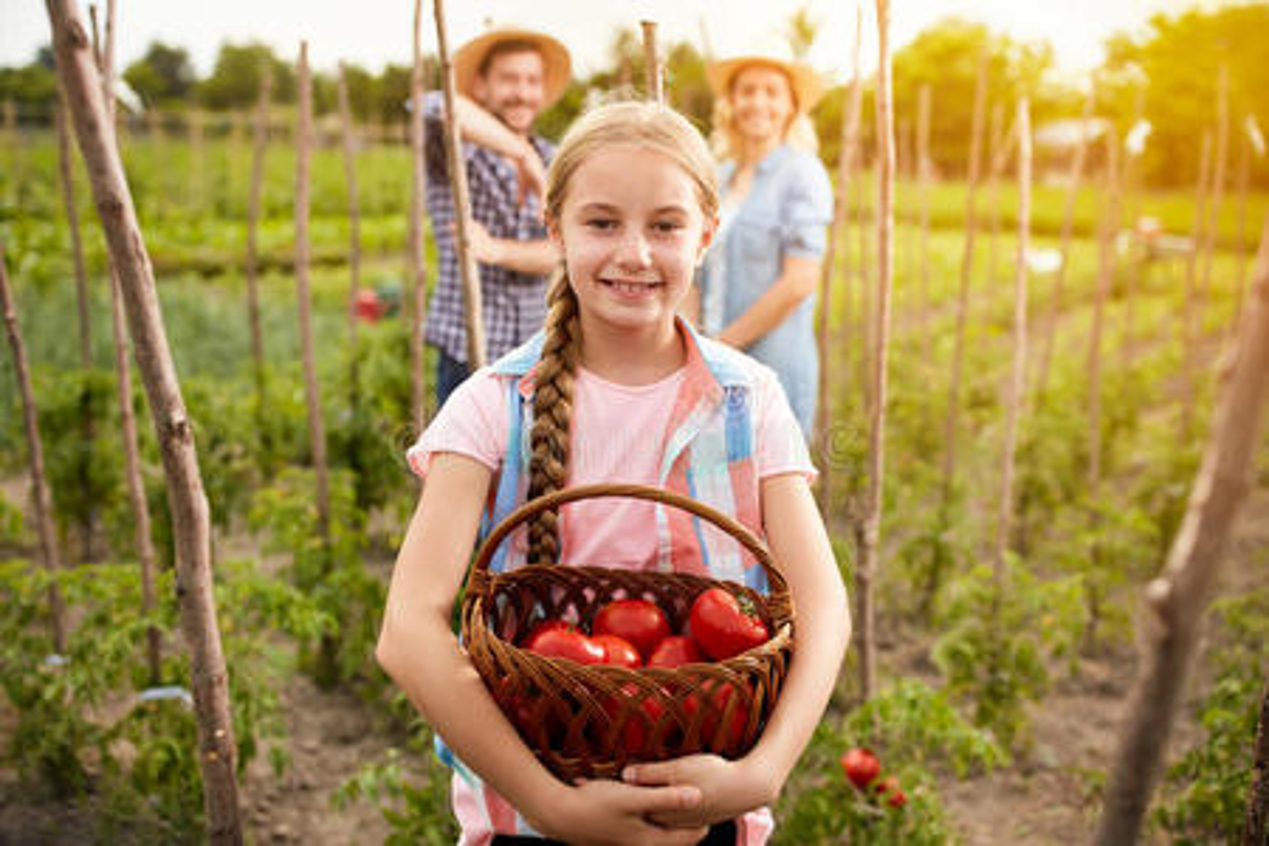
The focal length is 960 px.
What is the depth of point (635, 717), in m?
0.89
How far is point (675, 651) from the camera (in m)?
1.04
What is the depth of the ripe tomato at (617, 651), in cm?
100.7
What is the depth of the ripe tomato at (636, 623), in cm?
106.9
